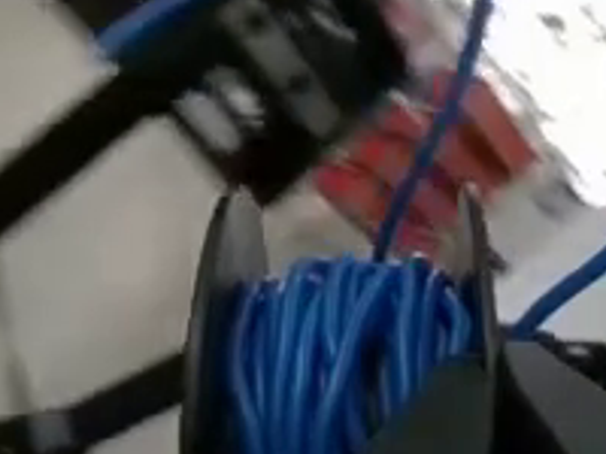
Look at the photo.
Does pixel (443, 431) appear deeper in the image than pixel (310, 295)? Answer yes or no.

No.

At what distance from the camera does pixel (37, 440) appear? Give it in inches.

37.0 inches or so.

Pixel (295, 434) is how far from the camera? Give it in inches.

4.4 inches or so.

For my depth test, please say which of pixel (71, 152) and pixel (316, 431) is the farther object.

Looks like pixel (71, 152).

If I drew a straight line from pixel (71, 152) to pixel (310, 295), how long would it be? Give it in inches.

The distance is about 24.0 inches.

